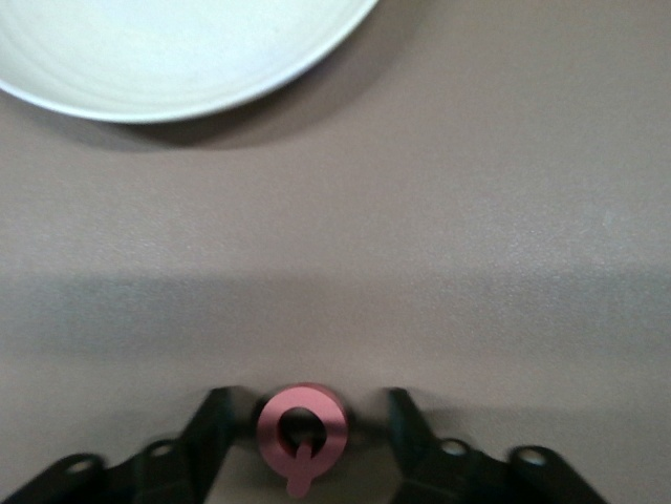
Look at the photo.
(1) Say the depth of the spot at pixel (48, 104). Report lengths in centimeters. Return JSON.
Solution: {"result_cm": 14}
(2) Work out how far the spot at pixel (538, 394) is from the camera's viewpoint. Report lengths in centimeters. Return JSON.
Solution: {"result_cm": 15}
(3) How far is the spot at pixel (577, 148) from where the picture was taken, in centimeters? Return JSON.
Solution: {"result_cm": 15}
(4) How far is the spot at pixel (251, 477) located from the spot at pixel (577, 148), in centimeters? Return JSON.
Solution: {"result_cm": 18}
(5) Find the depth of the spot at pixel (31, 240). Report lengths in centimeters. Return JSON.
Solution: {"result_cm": 16}
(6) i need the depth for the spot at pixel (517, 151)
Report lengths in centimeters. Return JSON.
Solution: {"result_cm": 16}
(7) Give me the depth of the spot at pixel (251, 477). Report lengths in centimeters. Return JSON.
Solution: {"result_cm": 15}
